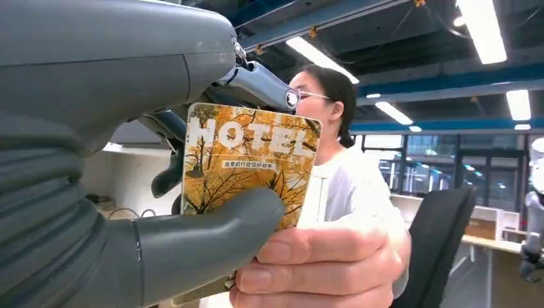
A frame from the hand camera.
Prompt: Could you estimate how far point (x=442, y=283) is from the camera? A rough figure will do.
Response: The depth is 0.57 metres.

